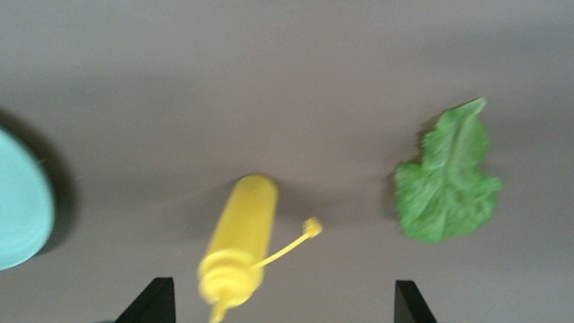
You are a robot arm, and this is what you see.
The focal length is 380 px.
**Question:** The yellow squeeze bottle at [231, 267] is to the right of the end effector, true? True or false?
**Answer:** false

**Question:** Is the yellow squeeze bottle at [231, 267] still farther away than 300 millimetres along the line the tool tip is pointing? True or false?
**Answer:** false

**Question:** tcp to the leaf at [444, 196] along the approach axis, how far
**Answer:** 9.6 inches ahead.

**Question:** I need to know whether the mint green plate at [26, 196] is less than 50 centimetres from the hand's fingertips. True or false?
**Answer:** true

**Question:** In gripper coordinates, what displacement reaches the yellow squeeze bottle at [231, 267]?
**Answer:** Shift 1.9 inches left, 1.5 inches down and 4.4 inches forward.

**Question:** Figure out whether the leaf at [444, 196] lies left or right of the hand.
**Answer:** right

